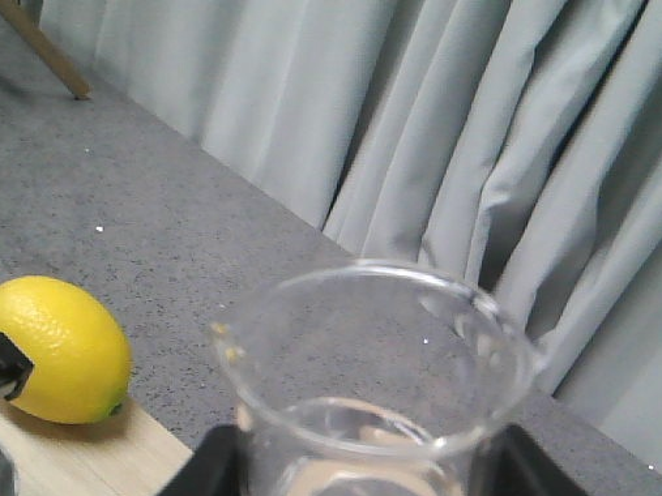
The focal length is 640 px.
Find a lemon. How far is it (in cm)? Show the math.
Pixel: (76, 346)
Edge pixels: (10, 280), (101, 418)
Apparent size = √((101 - 10)² + (418 - 280)²) = 165 px
Physical size ≈ 8.0 cm
Depth = focal length · physical size / apparent size = 640 · 8.0 / 165 = 31.0 cm
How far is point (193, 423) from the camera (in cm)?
39.5
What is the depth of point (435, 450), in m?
0.093
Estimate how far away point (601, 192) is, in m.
0.522
